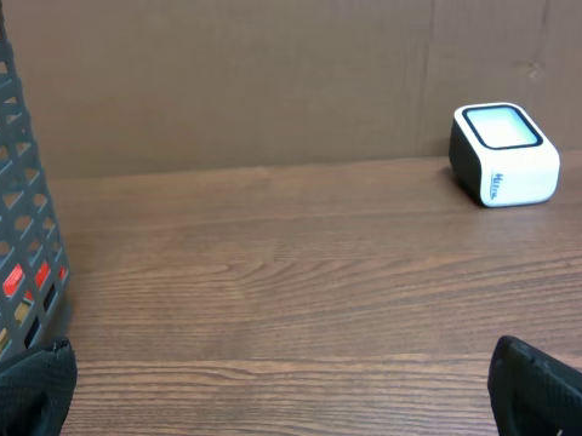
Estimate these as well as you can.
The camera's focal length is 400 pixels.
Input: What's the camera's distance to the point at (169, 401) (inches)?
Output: It's roughly 10.8 inches from the lens.
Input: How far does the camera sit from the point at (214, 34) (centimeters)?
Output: Maybe 55.4 centimeters.
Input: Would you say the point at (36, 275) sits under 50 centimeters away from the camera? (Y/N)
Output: Y.
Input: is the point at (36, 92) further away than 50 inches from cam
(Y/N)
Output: N.
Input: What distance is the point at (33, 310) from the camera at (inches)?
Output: Around 10.3 inches.
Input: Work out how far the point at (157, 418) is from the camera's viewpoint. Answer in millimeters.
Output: Estimated at 263 millimeters.
